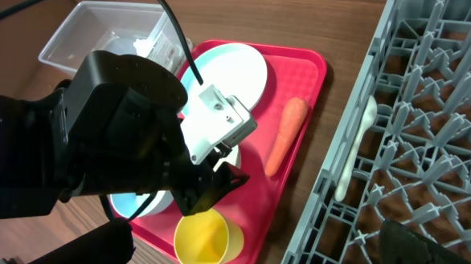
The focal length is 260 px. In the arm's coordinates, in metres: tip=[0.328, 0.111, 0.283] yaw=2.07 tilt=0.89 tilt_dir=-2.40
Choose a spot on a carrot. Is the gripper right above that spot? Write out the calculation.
Carrot: at (295, 108)
Going straight down, the gripper lands at: (315, 248)
Gap right in the picture ~ -0.012 m
Gap up in the picture ~ 0.199 m
Picture right, in the arm's axes = (cos(yaw), sin(yaw)) = (cos(2.07), sin(2.07)) = (-0.479, 0.878)
Picture up, in the arm's axes = (-sin(yaw), cos(yaw)) = (-0.878, -0.479)
Move = gap right * picture right + gap up * picture up = -0.012 * (-0.479, 0.878) + 0.199 * (-0.878, -0.479) = (-0.169, -0.106) m
Target = tip + move = (0.328, 0.111) + (-0.169, -0.106) = (0.159, 0.005) m
Length of the move = sqrt((-0.169)**2 + (-0.106)**2) = 0.199 m
Lined up (within 0.02 m)? 0.199 >= 0.02, so no
